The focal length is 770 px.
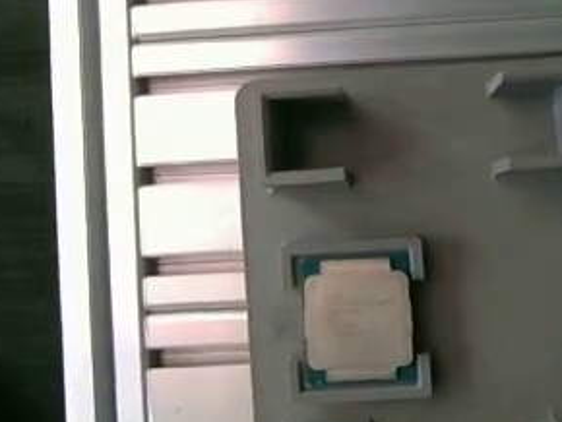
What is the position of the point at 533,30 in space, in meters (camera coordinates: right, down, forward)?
(0.109, -0.078, 0.321)

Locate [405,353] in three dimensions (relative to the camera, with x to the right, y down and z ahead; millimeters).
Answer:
(51, 57, 309)

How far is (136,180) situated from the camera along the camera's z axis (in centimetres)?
34.8

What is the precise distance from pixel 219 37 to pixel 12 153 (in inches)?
38.83

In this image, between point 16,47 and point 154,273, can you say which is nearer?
point 154,273

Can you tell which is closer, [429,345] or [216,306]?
[429,345]

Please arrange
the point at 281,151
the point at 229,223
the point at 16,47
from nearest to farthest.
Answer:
the point at 281,151 → the point at 229,223 → the point at 16,47

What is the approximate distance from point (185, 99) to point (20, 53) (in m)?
0.99

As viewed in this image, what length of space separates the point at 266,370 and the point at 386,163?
0.10 meters

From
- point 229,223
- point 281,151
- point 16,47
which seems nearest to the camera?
point 281,151

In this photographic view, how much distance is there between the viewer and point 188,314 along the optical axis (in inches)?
13.52

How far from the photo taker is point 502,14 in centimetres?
32.3

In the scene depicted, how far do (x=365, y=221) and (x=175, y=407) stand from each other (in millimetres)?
116

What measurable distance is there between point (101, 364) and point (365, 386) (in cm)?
11.8

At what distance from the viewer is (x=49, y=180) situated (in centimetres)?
123.3

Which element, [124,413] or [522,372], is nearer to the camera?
[522,372]

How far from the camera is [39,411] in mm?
1232

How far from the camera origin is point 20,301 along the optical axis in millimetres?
1238

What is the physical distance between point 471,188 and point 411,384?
0.277 feet

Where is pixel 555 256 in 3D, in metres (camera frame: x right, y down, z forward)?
(0.115, 0.019, 0.315)

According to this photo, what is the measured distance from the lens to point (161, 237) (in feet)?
1.13

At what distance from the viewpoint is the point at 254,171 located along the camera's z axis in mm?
332

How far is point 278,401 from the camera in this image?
331 mm
